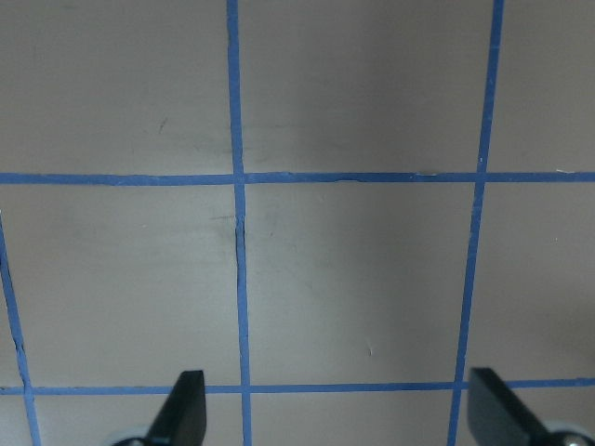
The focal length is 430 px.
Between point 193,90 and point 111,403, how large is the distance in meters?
0.356

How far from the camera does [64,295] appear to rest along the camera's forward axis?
44.9 centimetres

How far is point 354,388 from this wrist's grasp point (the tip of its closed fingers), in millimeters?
355

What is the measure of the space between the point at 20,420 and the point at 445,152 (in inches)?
21.65

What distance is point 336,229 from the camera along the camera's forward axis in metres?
0.439

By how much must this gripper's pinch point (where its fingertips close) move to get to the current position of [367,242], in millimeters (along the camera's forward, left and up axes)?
(283, -56, 38)

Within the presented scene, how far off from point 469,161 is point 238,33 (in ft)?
0.826

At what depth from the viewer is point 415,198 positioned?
433 millimetres

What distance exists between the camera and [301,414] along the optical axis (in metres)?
0.493

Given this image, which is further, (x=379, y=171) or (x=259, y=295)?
(x=259, y=295)

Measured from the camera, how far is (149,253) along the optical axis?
17.30 inches

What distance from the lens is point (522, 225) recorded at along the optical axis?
1.455 feet

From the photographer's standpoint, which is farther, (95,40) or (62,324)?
(62,324)

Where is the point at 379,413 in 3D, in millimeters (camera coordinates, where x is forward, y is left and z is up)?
(496, -90, -220)

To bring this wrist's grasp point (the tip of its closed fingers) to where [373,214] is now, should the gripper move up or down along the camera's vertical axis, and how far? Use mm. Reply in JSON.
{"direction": "up", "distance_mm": 67}

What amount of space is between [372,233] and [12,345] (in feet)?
1.323

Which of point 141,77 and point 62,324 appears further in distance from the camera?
point 62,324

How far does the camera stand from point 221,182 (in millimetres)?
423

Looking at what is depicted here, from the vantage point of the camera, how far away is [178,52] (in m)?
0.392

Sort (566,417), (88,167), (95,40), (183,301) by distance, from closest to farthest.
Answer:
(95,40) < (88,167) < (183,301) < (566,417)

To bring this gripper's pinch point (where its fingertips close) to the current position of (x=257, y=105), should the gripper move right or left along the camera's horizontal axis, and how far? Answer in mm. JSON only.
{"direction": "left", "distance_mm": 53}

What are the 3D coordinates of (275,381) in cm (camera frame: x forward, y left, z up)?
(48.1, 2.9, -17.8)

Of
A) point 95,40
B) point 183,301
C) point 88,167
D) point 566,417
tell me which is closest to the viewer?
point 95,40

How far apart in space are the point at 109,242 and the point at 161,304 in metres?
0.083

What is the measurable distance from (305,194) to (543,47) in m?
0.262

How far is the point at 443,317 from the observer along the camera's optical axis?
467 millimetres

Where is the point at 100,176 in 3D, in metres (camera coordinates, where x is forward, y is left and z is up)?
(0.419, 0.195, 0.045)
